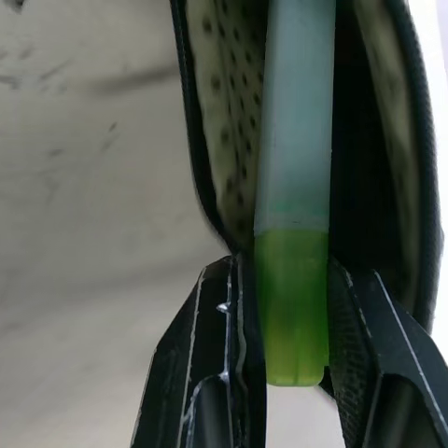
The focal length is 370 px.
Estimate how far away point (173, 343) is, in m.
0.064
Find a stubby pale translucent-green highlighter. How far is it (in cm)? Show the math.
Position in the image: (295, 159)
Edge pixels: (257, 191), (328, 193)
Apparent size = sqrt((328 - 257)**2 + (193 - 191)**2) = 71 px
True size ~ 1.8 cm
Distance = focal length * true size / apparent size = 370 * 1.8 / 71 = 9.4 cm
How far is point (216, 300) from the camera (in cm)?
7.2
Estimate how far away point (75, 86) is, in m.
0.148
